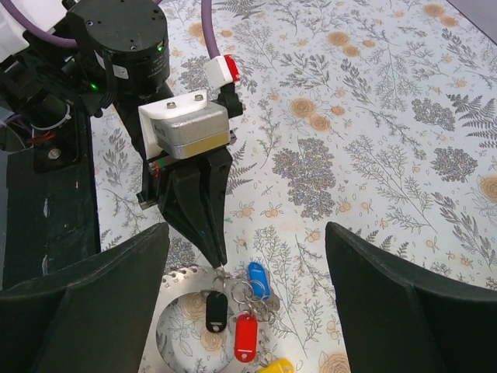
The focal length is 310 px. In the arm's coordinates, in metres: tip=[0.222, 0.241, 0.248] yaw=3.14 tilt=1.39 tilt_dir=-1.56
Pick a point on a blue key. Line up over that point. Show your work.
Blue key: at (258, 276)
Where the gripper would land: (258, 301)
Error right in the image ≈ 0.000 m
Error up in the image ≈ 0.029 m
Image right, in the arm's axes = (cos(yaw), sin(yaw)) = (cos(3.14), sin(3.14)) = (-1.000, 0.002)
Image up, in the arm's axes = (-sin(yaw), cos(yaw)) = (-0.002, -1.000)
Move = error right · image right + error up · image up = 0.000 · (-1.000, 0.002) + 0.029 · (-0.002, -1.000) = (0.000, -0.029) m
Target = tip + move = (0.222, 0.241) + (0.000, -0.029) = (0.222, 0.212) m
Length of the move = √(0.000² + (-0.029)²) = 0.029 m
Lined up before moving (within 0.02 m)? 0.029 ≥ 0.02, so no
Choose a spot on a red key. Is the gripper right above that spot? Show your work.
Red key: at (245, 334)
Where the gripper would land: (258, 301)
Error right in the image ≈ -0.013 m
Error up in the image ≈ -0.032 m
Image right, in the arm's axes = (cos(yaw), sin(yaw)) = (cos(3.14), sin(3.14)) = (-1.000, 0.002)
Image up, in the arm's axes = (-sin(yaw), cos(yaw)) = (-0.002, -1.000)
Move = error right · image right + error up · image up = -0.013 · (-1.000, 0.002) + (-0.032) · (-0.002, -1.000) = (0.013, 0.032) m
Target = tip + move = (0.222, 0.241) + (0.013, 0.032) = (0.235, 0.273) m
Length of the move = √(0.013² + 0.032²) = 0.035 m
Lined up (within 0.02 m)? 0.035 ≥ 0.02, so no
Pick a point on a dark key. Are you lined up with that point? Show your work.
Dark key: at (216, 303)
Where the gripper would land: (258, 301)
Error right in the image ≈ -0.042 m
Error up in the image ≈ -0.004 m
Image right, in the arm's axes = (cos(yaw), sin(yaw)) = (cos(3.14), sin(3.14)) = (-1.000, 0.002)
Image up, in the arm's axes = (-sin(yaw), cos(yaw)) = (-0.002, -1.000)
Move = error right · image right + error up · image up = -0.042 · (-1.000, 0.002) + (-0.004) · (-0.002, -1.000) = (0.042, 0.004) m
Target = tip + move = (0.222, 0.241) + (0.042, 0.004) = (0.264, 0.245) m
Length of the move = √(0.042² + 0.004²) = 0.042 m
Lined up (within 0.02 m)? 0.042 ≥ 0.02, so no
